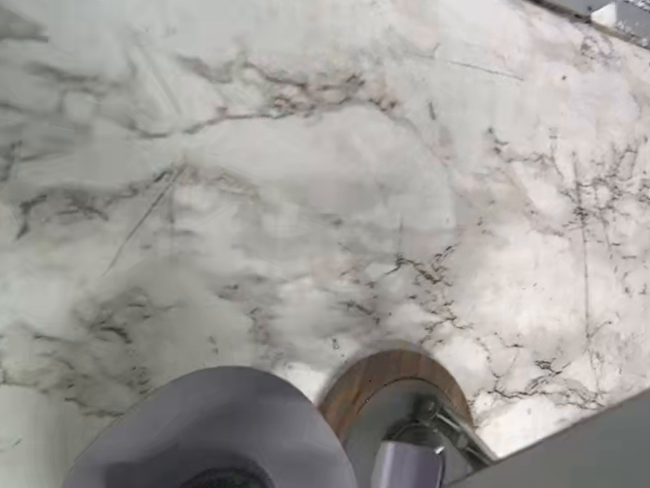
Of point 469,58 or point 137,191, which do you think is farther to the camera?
point 469,58

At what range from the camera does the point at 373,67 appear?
254mm

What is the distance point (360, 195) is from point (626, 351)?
0.221 metres

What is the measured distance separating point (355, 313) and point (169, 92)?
0.107m

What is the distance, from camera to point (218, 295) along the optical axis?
20.4 centimetres

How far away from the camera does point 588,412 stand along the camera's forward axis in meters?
0.313

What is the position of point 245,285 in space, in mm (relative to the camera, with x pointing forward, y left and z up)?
(209, 29, -16)

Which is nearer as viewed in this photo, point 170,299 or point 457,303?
point 170,299

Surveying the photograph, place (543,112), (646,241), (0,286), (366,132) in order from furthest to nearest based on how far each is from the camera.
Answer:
(646,241) → (543,112) → (366,132) → (0,286)

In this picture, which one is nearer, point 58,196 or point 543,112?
point 58,196

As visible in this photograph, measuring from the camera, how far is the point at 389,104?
0.257m

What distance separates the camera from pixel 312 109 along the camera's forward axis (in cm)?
23.5

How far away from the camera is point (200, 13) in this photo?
214 millimetres

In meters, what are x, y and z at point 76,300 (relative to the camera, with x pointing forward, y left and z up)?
(0.179, 0.079, -0.018)

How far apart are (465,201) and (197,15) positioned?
0.476ft

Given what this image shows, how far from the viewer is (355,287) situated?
0.235 metres

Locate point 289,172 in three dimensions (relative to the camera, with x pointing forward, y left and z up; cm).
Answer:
(22.5, 1.3, 2.5)

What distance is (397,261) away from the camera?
0.250 meters

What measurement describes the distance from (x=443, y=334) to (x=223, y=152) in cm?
12.8

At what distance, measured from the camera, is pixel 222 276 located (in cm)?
20.5

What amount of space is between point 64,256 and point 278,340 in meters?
0.079

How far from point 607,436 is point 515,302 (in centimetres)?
15.8

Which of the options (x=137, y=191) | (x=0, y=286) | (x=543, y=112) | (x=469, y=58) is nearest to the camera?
(x=0, y=286)
